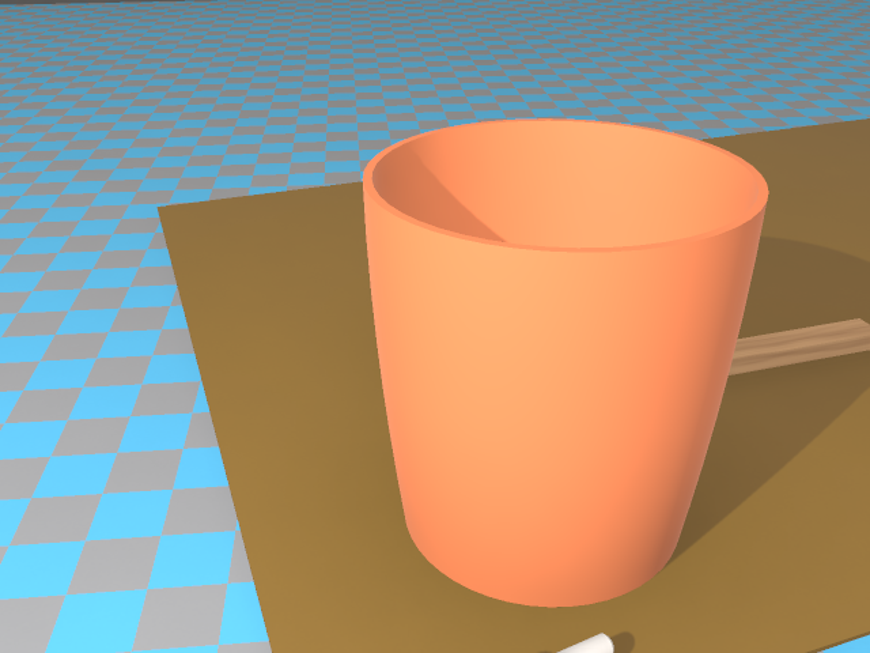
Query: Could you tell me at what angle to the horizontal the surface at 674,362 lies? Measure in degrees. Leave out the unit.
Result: 87
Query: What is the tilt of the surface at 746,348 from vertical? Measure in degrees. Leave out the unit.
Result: 89
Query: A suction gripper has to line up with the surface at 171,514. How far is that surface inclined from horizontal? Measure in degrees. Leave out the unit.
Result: 0
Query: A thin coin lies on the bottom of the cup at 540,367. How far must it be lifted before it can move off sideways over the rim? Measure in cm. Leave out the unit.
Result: 7
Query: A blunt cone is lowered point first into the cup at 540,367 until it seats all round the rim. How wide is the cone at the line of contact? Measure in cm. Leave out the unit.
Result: 7
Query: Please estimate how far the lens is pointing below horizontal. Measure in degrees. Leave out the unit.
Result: 28
